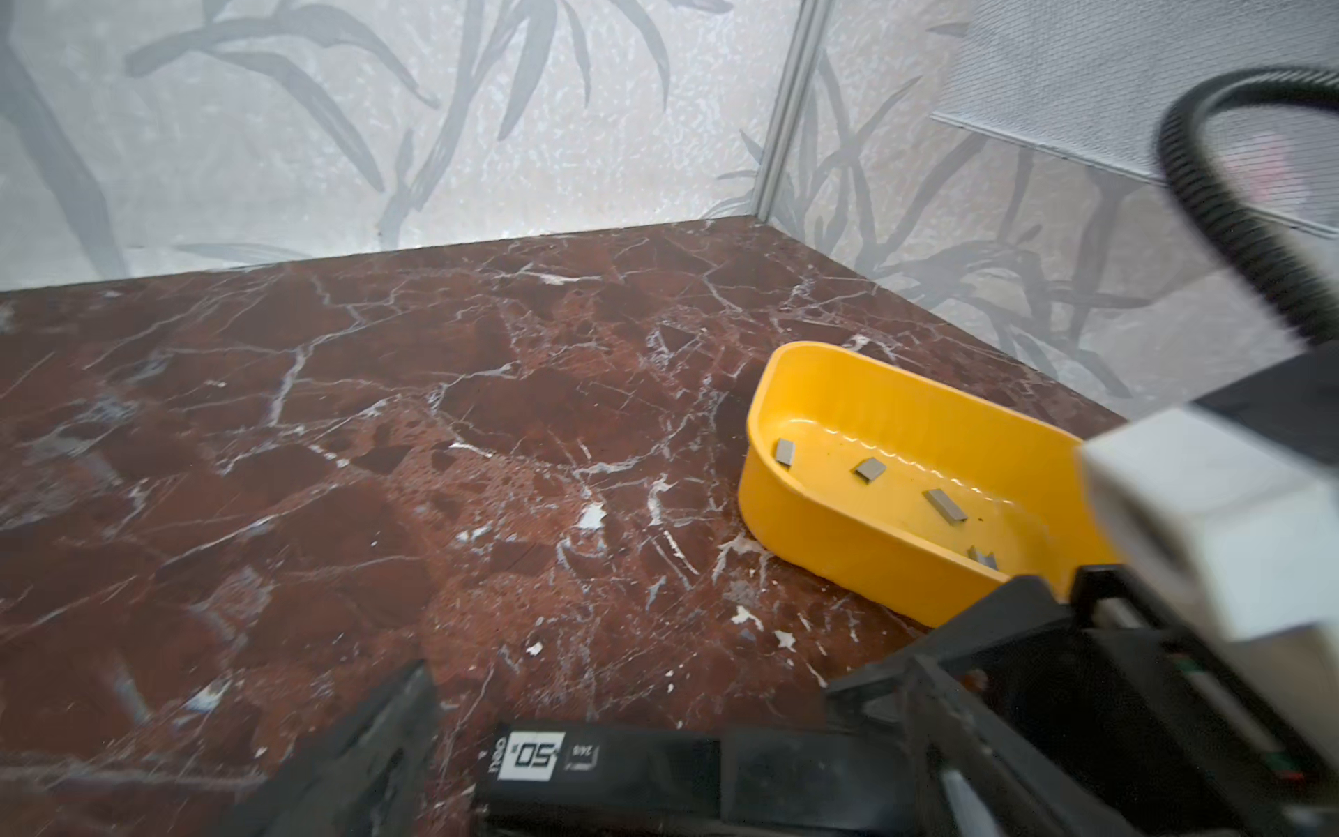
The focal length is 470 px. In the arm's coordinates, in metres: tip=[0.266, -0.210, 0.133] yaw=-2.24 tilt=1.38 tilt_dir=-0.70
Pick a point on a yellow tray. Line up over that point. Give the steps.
Yellow tray: pixel (797, 536)
Going straight down, the gripper lands at: (614, 825)
Error right in the image ≈ 0.090 m
Error up in the image ≈ 0.121 m
Image right, in the arm's axes = (cos(yaw), sin(yaw)) = (cos(-2.24), sin(-2.24)) = (-0.620, -0.784)
Image up, in the arm's axes = (-sin(yaw), cos(yaw)) = (0.784, -0.620)
Move = error right × image right + error up × image up = 0.090 × (-0.620, -0.784) + 0.121 × (0.784, -0.620) = (0.039, -0.146) m
Goal = tip + move = (0.266, -0.210) + (0.039, -0.146) = (0.305, -0.356) m
Length of the move = √(0.039² + (-0.146)²) = 0.151 m
Lined up before moving (within 0.02 m)? 0.151 ≥ 0.02, so no
